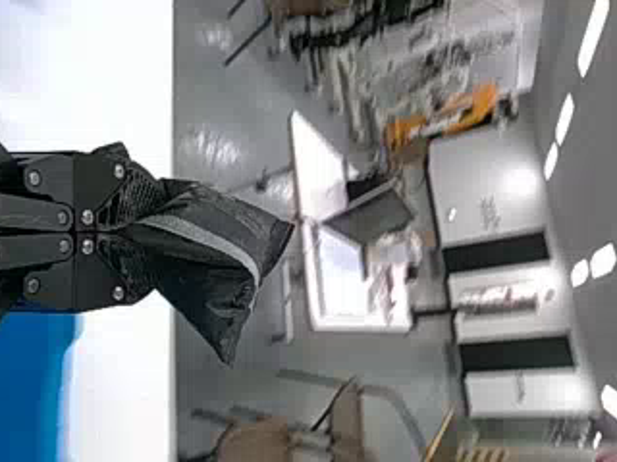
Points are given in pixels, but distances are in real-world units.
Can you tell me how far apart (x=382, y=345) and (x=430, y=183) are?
4.49 metres

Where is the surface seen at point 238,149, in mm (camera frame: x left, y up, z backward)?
(389, 453, -2305)

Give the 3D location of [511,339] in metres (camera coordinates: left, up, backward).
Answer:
(-3.403, -1.825, -7.038)

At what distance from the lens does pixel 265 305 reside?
2175 millimetres

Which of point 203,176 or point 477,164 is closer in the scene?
point 203,176

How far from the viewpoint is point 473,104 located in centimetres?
616.7

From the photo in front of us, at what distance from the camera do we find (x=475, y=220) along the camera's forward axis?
24.514 ft

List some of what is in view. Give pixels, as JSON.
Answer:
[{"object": "black package", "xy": [218, 251]}]

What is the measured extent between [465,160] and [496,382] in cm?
388.1

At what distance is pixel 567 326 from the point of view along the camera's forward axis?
268.73 inches

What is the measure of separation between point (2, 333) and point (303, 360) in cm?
228.2

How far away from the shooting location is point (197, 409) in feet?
5.18

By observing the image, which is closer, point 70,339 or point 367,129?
point 70,339

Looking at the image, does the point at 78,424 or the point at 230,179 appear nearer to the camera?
the point at 78,424

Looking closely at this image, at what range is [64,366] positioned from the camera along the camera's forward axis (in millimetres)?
288

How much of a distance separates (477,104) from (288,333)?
5.29 metres

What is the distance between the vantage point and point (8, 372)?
28.7 centimetres

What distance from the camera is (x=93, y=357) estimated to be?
1.282ft
